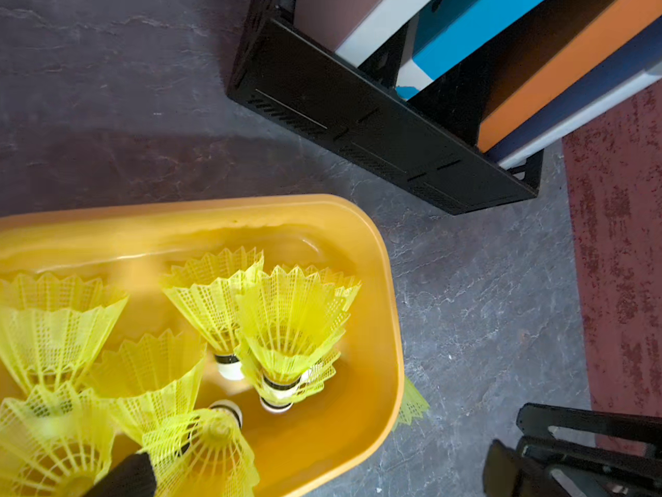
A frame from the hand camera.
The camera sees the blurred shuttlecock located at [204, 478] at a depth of 0.205 m.
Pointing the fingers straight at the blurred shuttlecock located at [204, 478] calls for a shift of 0.068 m left and 0.107 m down.
